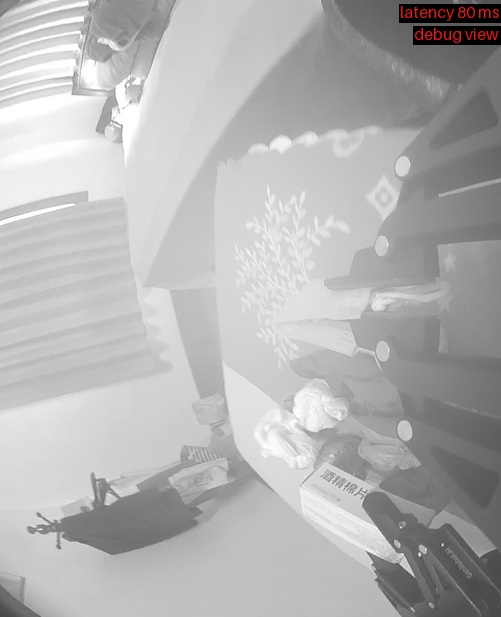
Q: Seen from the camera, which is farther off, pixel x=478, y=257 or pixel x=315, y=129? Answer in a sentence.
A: Pixel x=315, y=129 is deeper.
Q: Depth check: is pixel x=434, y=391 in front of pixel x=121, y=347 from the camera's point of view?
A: yep
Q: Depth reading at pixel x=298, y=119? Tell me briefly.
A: Approximately 42.9 centimeters.
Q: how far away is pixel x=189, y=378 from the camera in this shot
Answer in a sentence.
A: It's about 212.4 centimeters away.
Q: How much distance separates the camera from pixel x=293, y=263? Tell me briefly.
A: 25.8 centimeters or so.
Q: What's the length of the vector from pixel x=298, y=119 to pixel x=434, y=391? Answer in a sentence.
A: That's roughly 56.6 centimeters.
